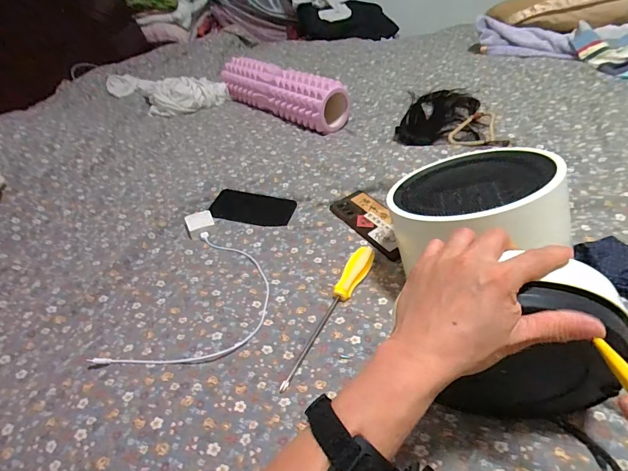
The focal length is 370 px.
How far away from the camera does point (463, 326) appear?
0.25 metres

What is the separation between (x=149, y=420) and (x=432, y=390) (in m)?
0.30

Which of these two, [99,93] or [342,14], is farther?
[342,14]

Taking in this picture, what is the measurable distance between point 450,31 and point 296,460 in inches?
62.88

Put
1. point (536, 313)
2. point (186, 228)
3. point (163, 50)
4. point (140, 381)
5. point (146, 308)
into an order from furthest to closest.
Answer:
point (163, 50) > point (186, 228) > point (146, 308) > point (140, 381) > point (536, 313)

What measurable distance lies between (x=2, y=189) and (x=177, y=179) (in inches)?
12.27

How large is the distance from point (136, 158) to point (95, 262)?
1.071 ft

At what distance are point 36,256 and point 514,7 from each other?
1827 millimetres

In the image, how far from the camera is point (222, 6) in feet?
7.04

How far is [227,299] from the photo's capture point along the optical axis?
0.52 meters

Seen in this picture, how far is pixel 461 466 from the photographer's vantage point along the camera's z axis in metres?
0.34

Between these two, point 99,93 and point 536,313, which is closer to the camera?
point 536,313

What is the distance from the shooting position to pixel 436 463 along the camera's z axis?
1.114ft

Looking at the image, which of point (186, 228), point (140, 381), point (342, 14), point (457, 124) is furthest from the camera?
point (342, 14)

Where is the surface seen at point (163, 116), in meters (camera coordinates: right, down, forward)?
(-0.438, -0.345, 1.067)

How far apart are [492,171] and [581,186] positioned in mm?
222

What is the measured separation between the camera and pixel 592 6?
1131mm

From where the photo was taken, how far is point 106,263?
0.60m

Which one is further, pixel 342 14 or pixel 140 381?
pixel 342 14

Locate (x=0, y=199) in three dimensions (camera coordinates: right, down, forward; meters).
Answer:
(-0.592, -0.069, 0.695)

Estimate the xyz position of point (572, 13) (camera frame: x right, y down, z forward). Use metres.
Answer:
(0.818, -0.702, 1.162)

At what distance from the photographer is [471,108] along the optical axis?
2.709 feet

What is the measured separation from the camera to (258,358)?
0.44 metres
